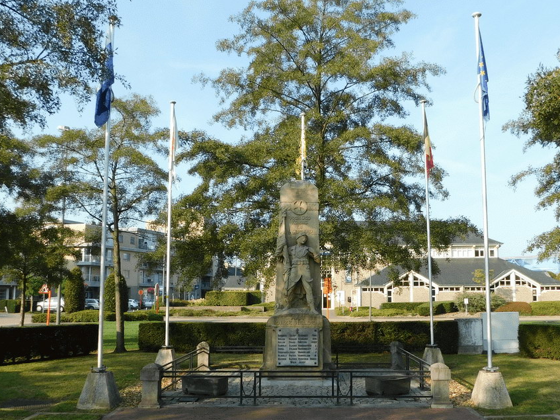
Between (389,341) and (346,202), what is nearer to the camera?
(346,202)

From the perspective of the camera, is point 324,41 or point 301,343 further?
point 324,41

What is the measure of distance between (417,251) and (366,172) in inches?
139

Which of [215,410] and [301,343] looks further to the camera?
[301,343]

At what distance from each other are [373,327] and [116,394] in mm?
12770

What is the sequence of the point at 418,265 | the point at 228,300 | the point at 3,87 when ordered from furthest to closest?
the point at 228,300 > the point at 418,265 > the point at 3,87

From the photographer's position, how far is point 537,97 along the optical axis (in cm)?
1515

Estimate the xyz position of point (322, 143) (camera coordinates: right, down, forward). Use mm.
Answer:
(1527, -2409, 20170)

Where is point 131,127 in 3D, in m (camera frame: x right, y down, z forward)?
(-5.64, -3.11, 21.21)

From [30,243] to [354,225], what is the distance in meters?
10.7

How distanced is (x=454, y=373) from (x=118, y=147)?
1405 cm

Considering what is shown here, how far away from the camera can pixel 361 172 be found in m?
21.1

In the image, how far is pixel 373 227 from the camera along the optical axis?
771 inches

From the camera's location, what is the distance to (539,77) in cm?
1524

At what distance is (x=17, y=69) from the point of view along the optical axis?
392 inches

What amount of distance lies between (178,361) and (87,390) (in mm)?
2371

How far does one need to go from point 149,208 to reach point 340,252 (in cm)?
767

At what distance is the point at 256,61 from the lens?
20580 millimetres

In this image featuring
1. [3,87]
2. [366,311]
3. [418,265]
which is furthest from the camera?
[366,311]

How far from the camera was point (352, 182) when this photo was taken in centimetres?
1829

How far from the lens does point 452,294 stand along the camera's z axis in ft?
199

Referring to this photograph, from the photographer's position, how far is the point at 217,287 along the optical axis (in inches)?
867

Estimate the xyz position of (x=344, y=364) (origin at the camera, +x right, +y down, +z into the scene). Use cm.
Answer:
(182, 438, 1586)
